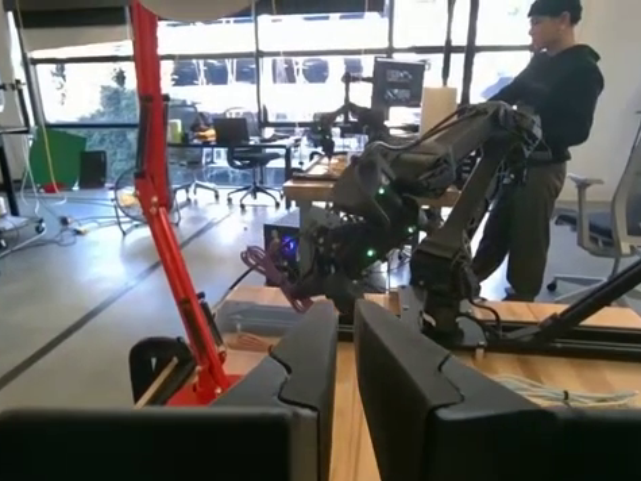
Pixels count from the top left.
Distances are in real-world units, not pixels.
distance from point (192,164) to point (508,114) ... 4.243 m.
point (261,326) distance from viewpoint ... 0.714 m.
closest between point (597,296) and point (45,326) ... Point (597,296).
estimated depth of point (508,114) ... 0.687 m.
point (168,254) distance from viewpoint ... 0.491 m.
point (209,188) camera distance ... 4.632 m.
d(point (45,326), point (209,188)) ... 2.503 m.
